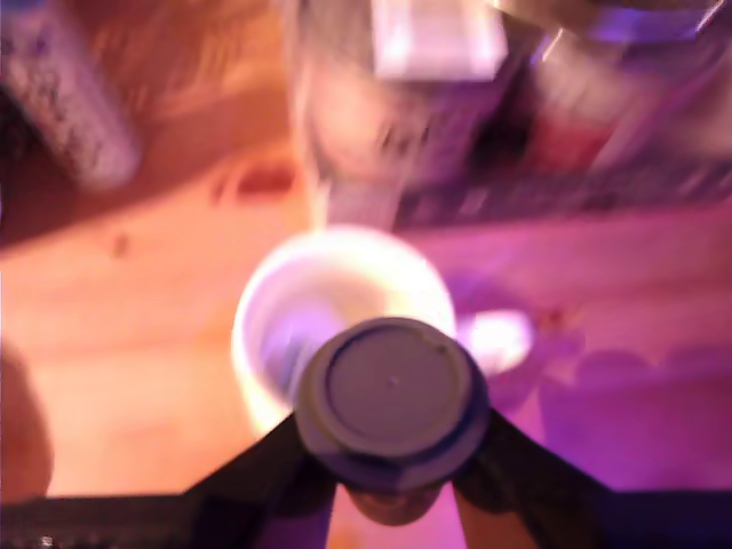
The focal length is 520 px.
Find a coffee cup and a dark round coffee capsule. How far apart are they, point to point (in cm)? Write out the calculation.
Coffee cup: at (331, 275), depth ≈ 22.1 cm
Dark round coffee capsule: at (394, 398), depth ≈ 8.1 cm
Gap across the image ≈ 2.7 cm
Depth gap = 22.1 - 8.1 = 14.0 cm
Total distance = √(gap across the image² + depth gap²) = √(2.7² + 14.0²) = 14.3 cm
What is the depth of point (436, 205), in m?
0.283
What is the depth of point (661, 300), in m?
0.304
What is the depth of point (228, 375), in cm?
27.1
